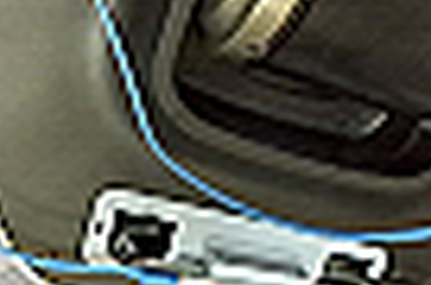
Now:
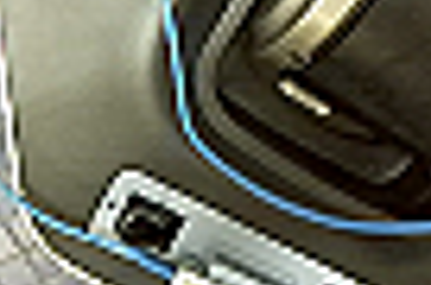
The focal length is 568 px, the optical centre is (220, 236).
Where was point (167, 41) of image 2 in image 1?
[114, 52]
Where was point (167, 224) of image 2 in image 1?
[160, 232]
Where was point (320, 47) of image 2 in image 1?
[278, 33]
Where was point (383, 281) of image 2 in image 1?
[384, 235]
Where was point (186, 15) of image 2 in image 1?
[129, 22]
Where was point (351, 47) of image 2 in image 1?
[311, 24]
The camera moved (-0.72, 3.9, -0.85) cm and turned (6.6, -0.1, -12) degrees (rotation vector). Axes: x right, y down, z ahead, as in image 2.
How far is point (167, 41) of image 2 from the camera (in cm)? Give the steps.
In image 1: (114, 52)
Lens distortion: small
Corrected for the turn = (114, 52) rotated by (-6.6, 0.1, 12) degrees = (151, 104)
Shift in y = 104 − 41 = 63 px
Pixels from centre = 104 − 236 = -132 px
Depth = (focal length × move down − pixels from centre × move ahead) / shift = (568 × 3.9 − (-132) × (-0.85)) / 63 = (2215.2 − 112.2) / 63 = 2103 / 63 = 33.4 cm
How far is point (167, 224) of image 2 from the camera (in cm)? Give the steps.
In image 1: (160, 232)
Lens distortion: small
Corrected for the turn = (160, 232) rotated by (-6.6, 0.1, 12) degrees = (156, 285)
Shift in y = 285 − 224 = 61 px
Pixels from centre = 285 − 236 = 49 px
Depth = (focal length × move down − pixels from centre × move ahead) / shift = (568 × 3.9 − 49 × (-0.85)) / 61 = (2215.2 − (-41.65)) / 61 = 2256.85 / 61 = 37.0 cm
